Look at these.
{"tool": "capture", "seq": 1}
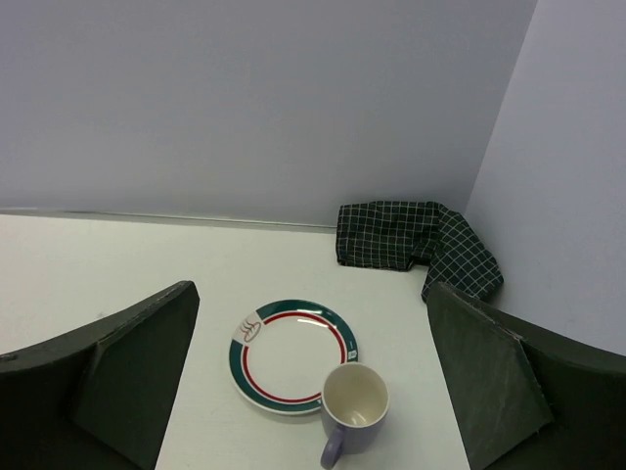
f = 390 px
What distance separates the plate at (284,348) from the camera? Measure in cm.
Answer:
61.0 centimeters
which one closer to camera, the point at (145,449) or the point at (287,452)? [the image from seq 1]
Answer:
The point at (145,449)
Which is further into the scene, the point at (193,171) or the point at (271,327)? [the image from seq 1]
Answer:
The point at (193,171)
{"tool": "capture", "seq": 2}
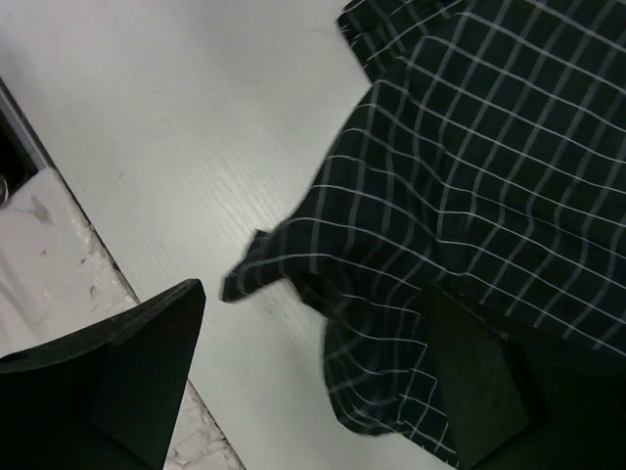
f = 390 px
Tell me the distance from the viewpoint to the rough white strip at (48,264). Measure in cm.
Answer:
29.8 centimeters
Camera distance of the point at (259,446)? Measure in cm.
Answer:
26.5 centimeters
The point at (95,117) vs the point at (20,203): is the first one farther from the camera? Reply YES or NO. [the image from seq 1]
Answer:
NO
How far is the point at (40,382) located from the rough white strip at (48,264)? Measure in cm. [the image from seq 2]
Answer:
28.6 centimeters
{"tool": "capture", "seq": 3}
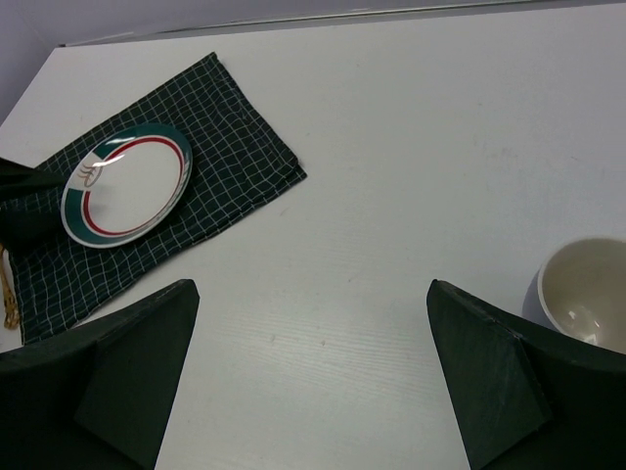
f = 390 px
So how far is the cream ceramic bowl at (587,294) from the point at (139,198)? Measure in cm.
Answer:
50.8 centimeters
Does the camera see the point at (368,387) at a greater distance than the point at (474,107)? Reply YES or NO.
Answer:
NO
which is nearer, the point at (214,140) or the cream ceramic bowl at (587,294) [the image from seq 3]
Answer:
The cream ceramic bowl at (587,294)
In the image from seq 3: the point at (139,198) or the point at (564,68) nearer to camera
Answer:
The point at (564,68)
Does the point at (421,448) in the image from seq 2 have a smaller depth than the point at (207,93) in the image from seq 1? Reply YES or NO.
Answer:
YES
